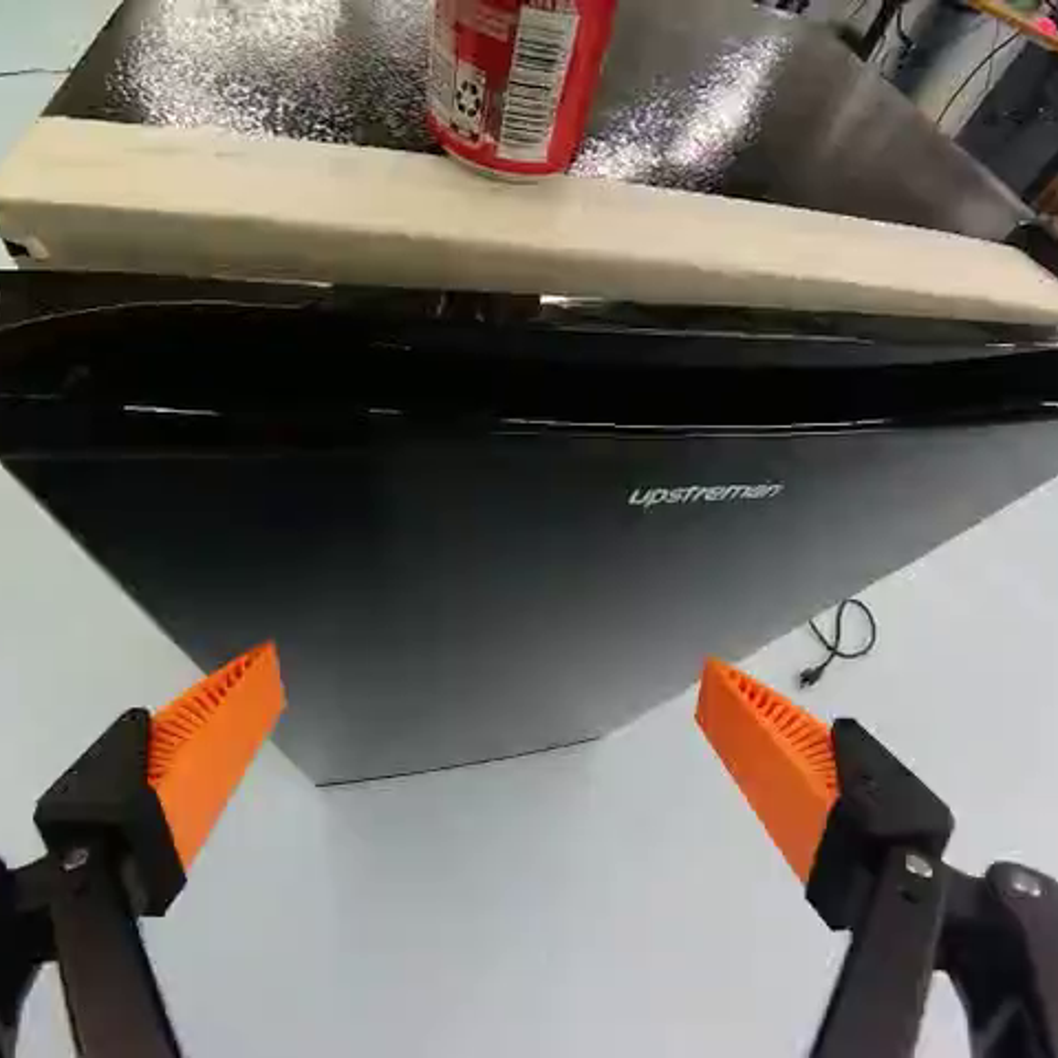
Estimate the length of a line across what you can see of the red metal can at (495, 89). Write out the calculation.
Real span ≈ 5.4 cm
Edge pixels: (430, 89), (594, 89)
Span in the image = 594 − 430 = 164 px
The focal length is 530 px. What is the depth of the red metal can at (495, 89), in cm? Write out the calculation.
Depth = focal length × real span / span in the image = 530 × 5.4 / 164 = 17.5 cm
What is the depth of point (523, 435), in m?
0.182
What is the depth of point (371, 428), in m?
0.170
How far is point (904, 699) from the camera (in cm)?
107.8
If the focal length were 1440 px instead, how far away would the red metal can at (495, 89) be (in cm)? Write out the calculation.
Depth = focal length × real span / span in the image = 1440 × 5.4 / 164 = 47.4 cm
